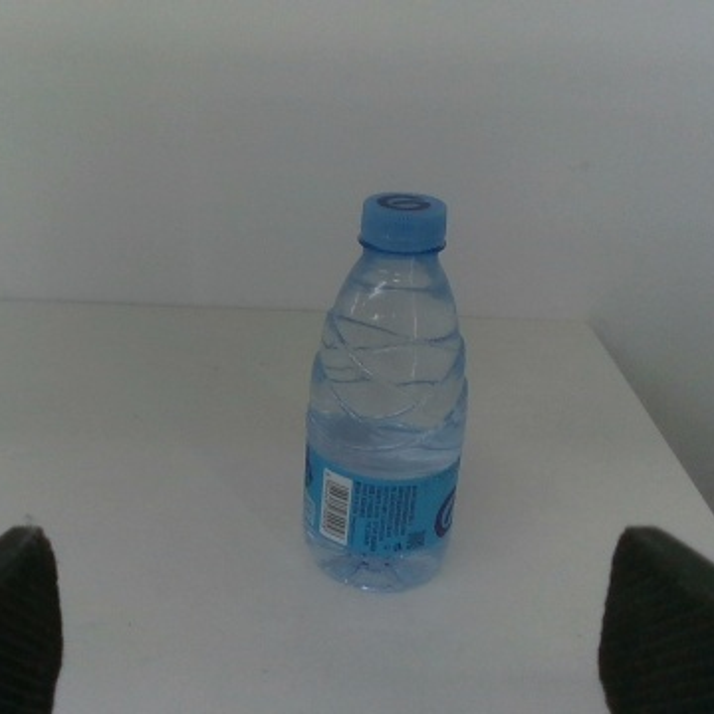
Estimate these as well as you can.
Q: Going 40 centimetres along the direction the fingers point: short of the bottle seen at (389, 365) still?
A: No.
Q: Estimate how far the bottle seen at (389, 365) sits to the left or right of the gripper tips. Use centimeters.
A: right by 3.4
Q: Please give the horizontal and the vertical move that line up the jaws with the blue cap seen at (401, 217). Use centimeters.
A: right by 3.6, up by 0.9
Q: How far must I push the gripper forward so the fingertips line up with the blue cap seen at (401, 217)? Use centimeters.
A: 22.4
